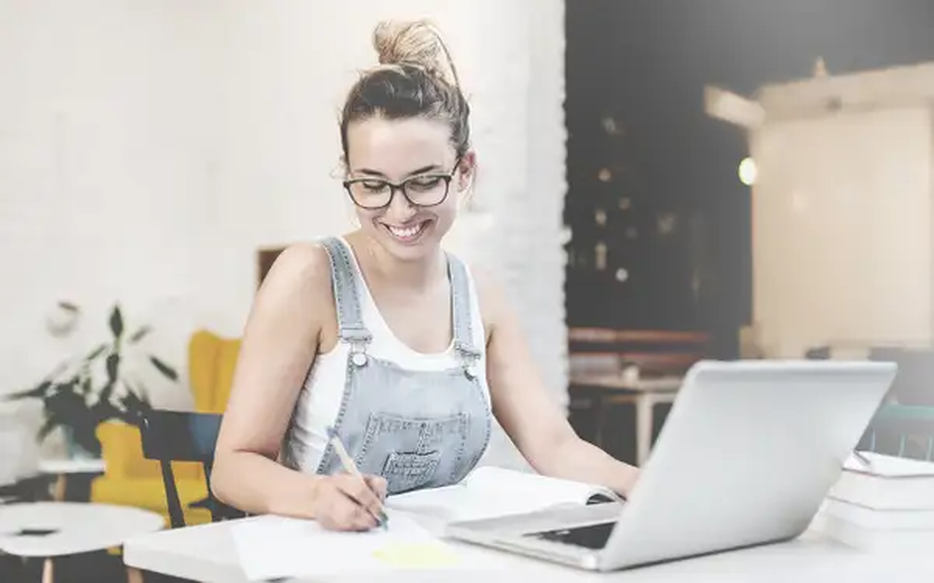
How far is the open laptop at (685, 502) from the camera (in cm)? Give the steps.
Edge pixels: (447, 527), (848, 457)
True span ≈ 34.1 cm
Span in pixels = √((848 − 447)² + (527 − 457)²) = 407 px
Focal length ≈ 1130 px
Depth = focal length × true span / span in pixels = 1130 × 34.1 / 407 = 94.7 cm
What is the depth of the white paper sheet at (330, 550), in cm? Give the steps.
Edge pixels: (237, 552), (437, 538)
True span ≈ 17.5 cm
Span in pixels = √((437 − 237)² + (552 − 538)²) = 200 px
Depth = focal length × true span / span in pixels = 1130 × 17.5 / 200 = 98.9 cm
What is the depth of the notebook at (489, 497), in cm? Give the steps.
Edge pixels: (397, 511), (597, 485)
True span ≈ 22.7 cm
Span in pixels = √((597 − 397)² + (511 − 485)²) = 202 px
Depth = focal length × true span / span in pixels = 1130 × 22.7 / 202 = 127.0 cm
